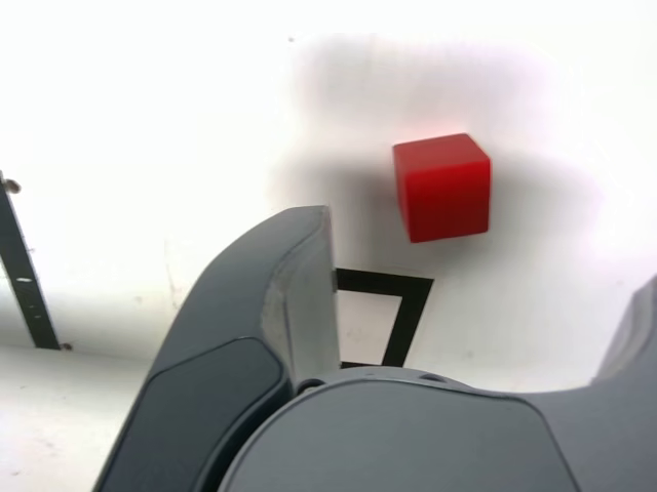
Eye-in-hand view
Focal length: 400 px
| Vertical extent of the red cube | 40 millimetres |
